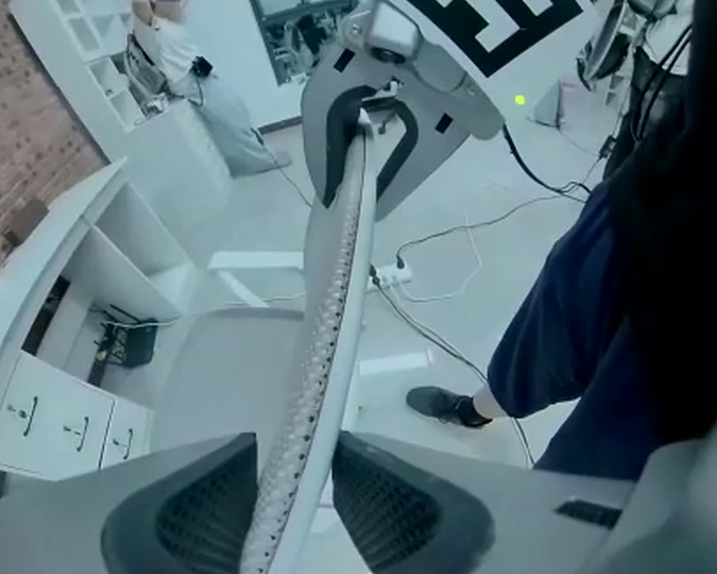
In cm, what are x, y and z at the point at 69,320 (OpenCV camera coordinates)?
(-128.7, 13.6, 75.5)

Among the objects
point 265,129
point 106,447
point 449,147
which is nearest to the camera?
point 449,147

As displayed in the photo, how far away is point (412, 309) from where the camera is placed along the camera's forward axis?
1070 mm

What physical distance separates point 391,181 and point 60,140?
1911mm

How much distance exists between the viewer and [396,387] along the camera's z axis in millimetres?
897

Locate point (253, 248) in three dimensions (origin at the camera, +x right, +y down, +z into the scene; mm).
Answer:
(-570, -223, 1385)

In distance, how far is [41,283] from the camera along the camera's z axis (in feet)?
1.354

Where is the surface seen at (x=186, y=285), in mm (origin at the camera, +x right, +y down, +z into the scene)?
(-896, -20, 1208)

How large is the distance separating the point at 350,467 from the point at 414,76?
0.192 metres

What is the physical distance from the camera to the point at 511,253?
1.204m

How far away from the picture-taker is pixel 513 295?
107.7cm

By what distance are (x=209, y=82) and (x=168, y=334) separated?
156.3 centimetres

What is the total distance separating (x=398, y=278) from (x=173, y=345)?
3.566 ft

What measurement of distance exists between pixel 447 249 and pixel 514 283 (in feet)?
1.055

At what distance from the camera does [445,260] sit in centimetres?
120.4

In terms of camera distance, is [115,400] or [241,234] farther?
[241,234]

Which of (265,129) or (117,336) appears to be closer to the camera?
(117,336)

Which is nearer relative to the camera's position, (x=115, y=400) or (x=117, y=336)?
(x=115, y=400)

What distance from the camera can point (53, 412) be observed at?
37.8 centimetres

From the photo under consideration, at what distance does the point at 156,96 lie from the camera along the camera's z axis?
1.210 meters

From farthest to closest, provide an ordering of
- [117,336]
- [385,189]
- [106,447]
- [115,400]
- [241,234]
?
1. [241,234]
2. [117,336]
3. [115,400]
4. [106,447]
5. [385,189]

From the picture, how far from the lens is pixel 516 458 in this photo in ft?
2.406

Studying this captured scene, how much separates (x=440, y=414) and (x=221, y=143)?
6.812 feet
